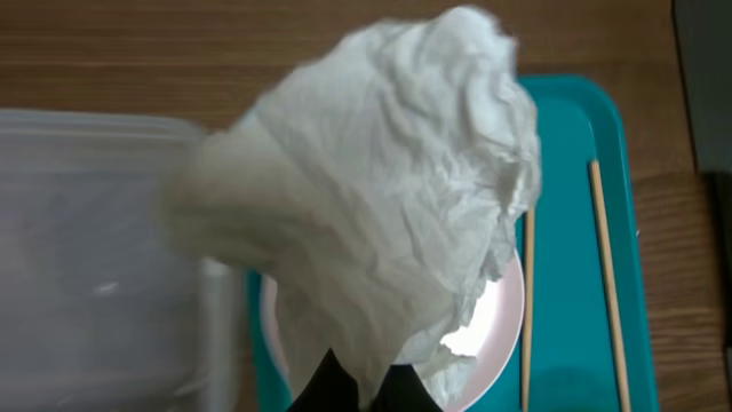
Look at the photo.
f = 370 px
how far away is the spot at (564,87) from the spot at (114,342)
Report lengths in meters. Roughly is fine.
I'd say 0.38 m.
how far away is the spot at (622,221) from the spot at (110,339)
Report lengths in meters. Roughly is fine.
I'd say 0.38 m.
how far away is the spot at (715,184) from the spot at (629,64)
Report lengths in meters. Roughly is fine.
I'd say 0.13 m.
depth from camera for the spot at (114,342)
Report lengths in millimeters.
I'd say 249 mm.
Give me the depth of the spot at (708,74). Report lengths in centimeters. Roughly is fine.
30 cm or so.
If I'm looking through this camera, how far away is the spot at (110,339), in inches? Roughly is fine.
Around 10 in.
